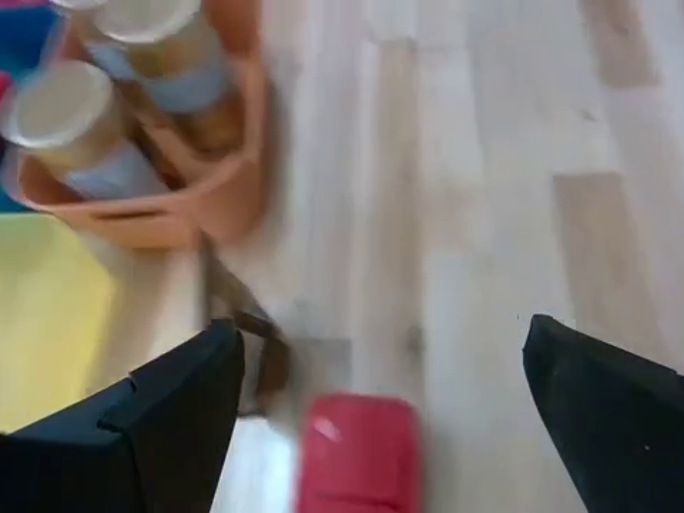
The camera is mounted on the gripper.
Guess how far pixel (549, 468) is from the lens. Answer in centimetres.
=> Its depth is about 24.3 cm.
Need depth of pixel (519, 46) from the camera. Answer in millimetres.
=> Approximately 375 mm.
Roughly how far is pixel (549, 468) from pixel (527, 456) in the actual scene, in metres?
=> About 0.012 m.
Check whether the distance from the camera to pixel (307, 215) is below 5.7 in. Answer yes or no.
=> No.
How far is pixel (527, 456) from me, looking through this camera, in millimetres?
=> I'd say 247 mm.
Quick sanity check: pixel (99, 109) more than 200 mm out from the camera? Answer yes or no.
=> Yes.
